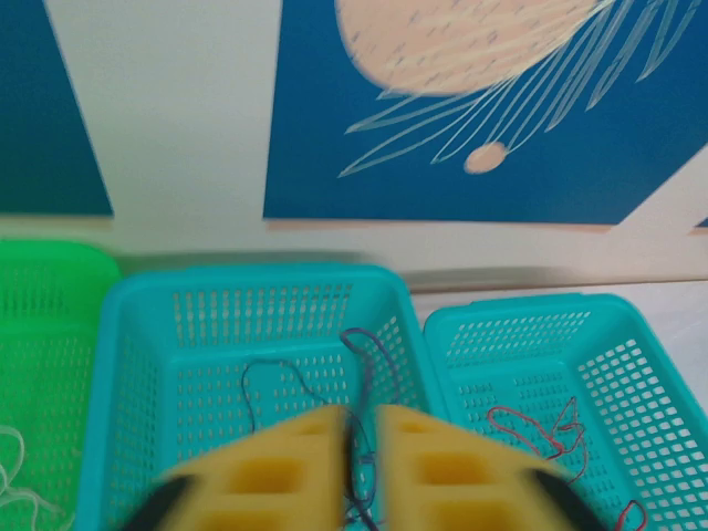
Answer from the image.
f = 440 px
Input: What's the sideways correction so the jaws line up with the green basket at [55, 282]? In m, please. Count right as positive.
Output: -0.272
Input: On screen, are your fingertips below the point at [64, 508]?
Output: no
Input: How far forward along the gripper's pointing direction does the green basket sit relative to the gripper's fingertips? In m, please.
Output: 0.270
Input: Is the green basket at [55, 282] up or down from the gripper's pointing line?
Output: down
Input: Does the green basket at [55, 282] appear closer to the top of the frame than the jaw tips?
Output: yes
